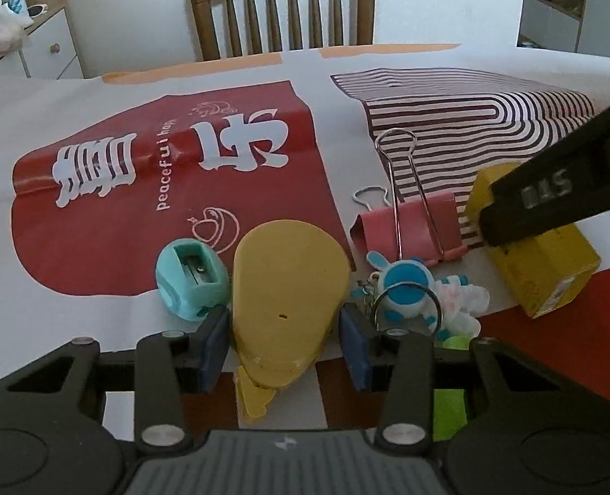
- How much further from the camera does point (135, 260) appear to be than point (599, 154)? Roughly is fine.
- 11cm
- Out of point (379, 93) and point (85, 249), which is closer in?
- point (85, 249)
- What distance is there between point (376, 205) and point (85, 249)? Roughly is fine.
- 16cm
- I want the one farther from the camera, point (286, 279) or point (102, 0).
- point (102, 0)
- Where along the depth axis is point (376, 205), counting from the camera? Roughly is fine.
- 22cm
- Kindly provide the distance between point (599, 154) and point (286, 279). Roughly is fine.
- 12cm
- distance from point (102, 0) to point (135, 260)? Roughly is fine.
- 93cm
